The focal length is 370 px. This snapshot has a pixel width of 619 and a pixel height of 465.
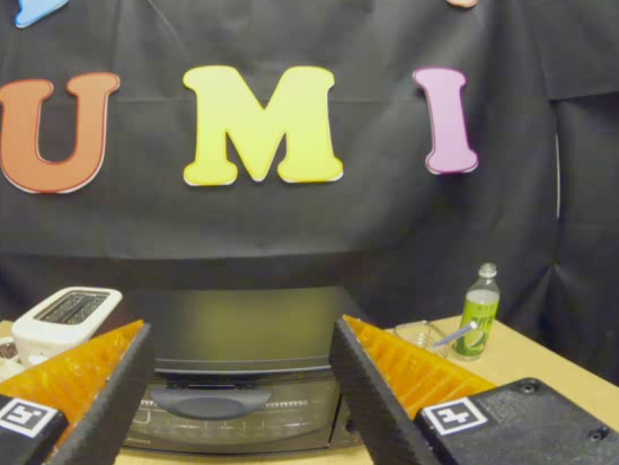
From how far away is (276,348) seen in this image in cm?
36.2

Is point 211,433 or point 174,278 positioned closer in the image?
point 211,433

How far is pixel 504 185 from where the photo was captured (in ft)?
3.207

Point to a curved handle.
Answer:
(211, 401)

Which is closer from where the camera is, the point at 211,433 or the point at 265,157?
the point at 211,433

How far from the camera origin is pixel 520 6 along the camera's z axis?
3.363 feet

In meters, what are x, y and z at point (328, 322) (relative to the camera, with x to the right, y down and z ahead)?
(0.025, 0.122, 0.430)

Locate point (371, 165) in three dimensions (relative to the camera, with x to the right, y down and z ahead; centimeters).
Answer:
(15.3, -18.1, 87.0)

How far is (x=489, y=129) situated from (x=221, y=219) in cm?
81.8

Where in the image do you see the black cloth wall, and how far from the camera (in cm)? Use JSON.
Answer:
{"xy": [236, 222], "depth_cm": 79.0}

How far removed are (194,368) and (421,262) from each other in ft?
2.382

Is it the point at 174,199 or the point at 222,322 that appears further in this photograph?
the point at 174,199

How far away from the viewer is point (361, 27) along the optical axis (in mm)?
910

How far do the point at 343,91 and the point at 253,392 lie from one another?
2.690ft

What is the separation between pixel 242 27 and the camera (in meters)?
0.822

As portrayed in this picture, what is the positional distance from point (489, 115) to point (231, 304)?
37.80 inches

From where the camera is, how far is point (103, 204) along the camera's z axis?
28.20 inches

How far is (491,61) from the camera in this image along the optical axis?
0.969 m

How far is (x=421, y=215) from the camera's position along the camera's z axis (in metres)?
0.904
